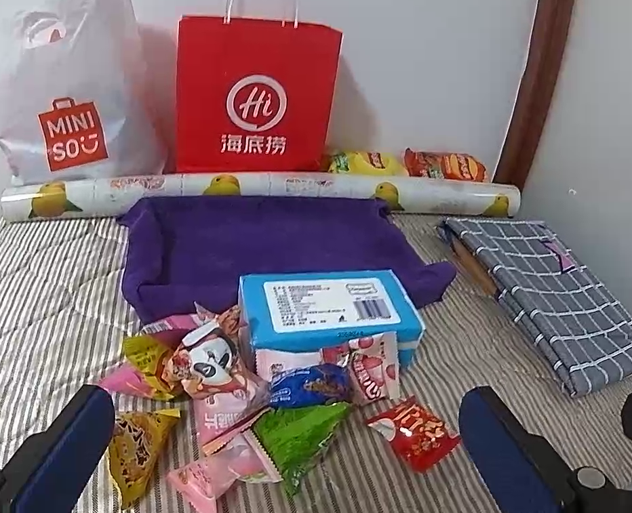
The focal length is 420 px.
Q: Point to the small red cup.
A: No small red cup in view, so I can't say.
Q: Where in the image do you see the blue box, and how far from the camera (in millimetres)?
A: (328, 311), 359 millimeters
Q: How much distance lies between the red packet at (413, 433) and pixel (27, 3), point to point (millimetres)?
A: Going straight from the red packet at (413, 433) to pixel (27, 3) covers 769 millimeters.
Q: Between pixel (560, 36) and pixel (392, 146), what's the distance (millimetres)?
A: The actual distance between pixel (560, 36) and pixel (392, 146) is close to 451 millimeters.
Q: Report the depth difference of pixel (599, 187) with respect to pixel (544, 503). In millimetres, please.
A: The depth offset of pixel (599, 187) relative to pixel (544, 503) is 591 millimeters.
